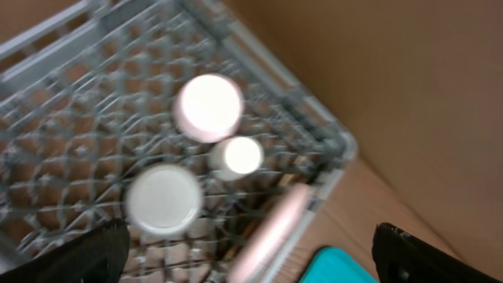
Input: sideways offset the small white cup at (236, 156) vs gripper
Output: Left 0.023 m
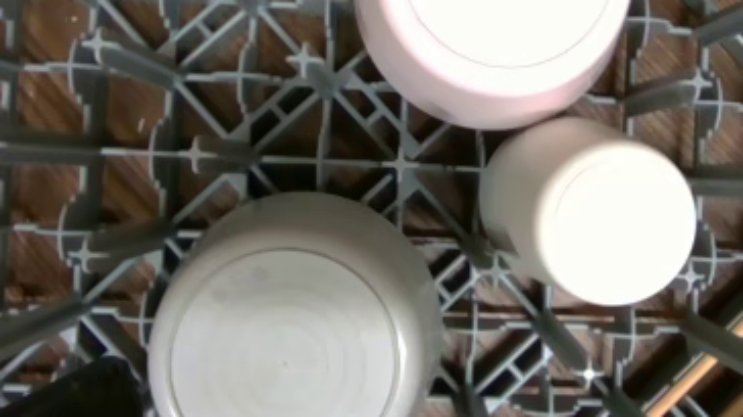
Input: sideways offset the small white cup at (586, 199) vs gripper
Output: Right 0.043 m
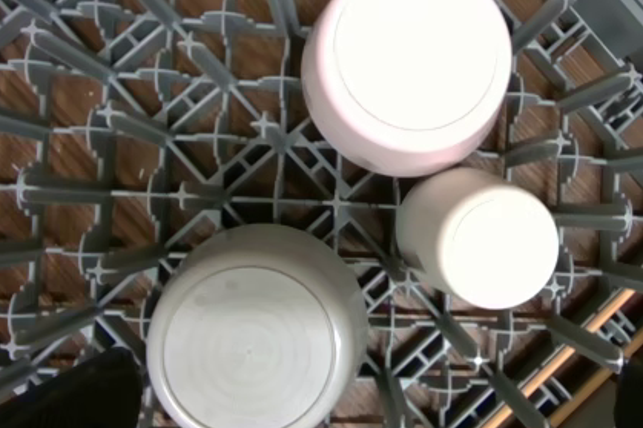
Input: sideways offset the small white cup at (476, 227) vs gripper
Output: Right 0.043 m
